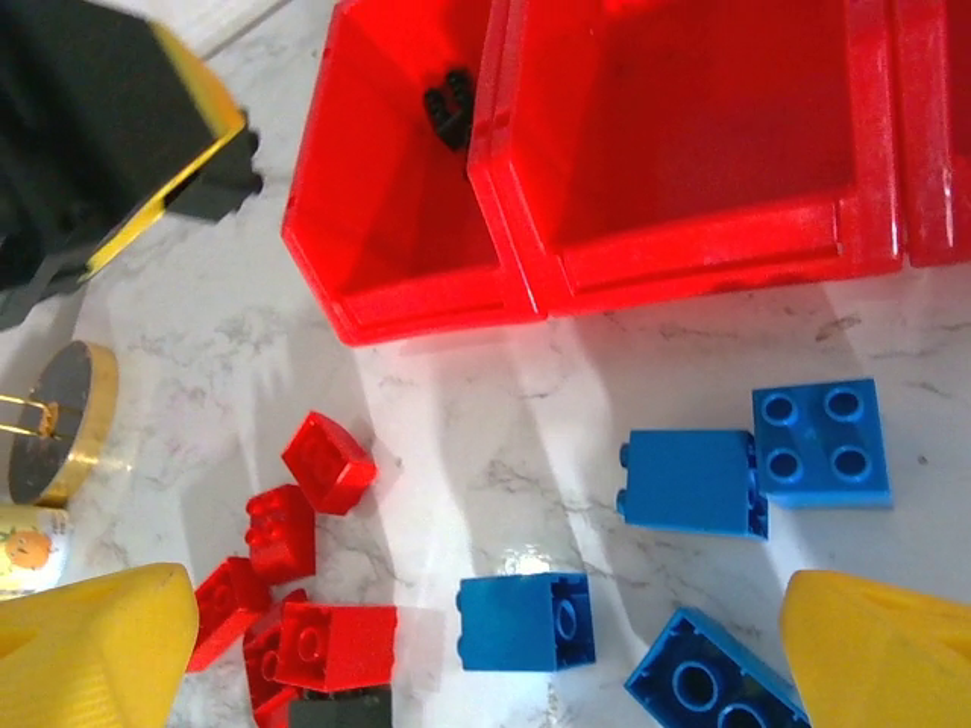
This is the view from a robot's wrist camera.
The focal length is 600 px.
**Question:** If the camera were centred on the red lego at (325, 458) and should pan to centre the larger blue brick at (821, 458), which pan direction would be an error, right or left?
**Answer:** Left

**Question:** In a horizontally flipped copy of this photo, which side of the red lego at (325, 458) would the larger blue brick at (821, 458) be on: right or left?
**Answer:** Left

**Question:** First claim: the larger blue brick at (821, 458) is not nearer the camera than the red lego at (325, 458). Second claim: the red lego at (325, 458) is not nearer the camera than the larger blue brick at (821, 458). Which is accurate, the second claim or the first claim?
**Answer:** The second claim

